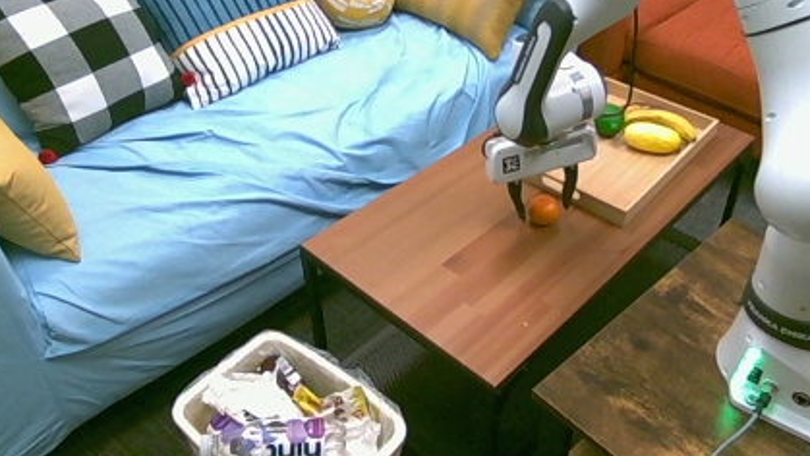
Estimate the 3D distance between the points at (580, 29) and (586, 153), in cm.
37.2
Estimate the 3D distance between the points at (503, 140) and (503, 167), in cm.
4.6
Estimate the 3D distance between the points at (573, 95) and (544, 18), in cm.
15.3
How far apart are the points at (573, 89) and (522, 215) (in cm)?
31.1
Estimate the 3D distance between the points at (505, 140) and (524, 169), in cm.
6.4
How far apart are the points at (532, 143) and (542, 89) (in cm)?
9.7
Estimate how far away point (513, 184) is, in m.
1.33
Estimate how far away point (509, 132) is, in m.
1.14
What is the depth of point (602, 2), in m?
0.99
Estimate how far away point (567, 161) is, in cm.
133.2
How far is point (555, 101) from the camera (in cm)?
112.0
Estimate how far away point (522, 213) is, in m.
1.36
